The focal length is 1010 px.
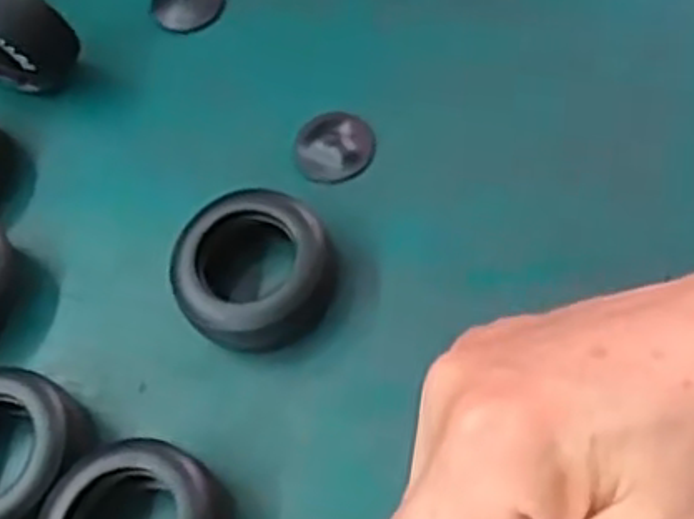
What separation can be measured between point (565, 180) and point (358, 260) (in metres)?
0.075

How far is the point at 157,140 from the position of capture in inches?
14.85

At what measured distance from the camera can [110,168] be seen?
1.226ft

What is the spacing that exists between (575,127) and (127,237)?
0.160 metres

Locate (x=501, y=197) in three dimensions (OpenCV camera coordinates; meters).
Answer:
(0.053, -0.021, 0.341)

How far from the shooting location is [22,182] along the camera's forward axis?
377 millimetres

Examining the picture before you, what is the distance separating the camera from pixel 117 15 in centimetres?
40.0

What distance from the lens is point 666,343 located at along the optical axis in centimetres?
21.5

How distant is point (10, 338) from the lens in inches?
13.95

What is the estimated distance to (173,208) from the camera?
0.362m

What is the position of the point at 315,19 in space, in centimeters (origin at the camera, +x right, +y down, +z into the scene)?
(-1.2, -9.2, 38.4)

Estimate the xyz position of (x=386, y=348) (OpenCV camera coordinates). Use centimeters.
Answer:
(1.3, 2.7, 32.4)

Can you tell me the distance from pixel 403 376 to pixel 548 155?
92 mm

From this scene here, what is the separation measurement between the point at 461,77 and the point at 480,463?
19.1 centimetres

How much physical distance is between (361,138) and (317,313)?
0.066m

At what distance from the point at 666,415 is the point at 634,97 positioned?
0.172m

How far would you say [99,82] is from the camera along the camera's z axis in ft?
1.286

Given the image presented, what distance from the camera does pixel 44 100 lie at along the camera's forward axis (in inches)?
15.37
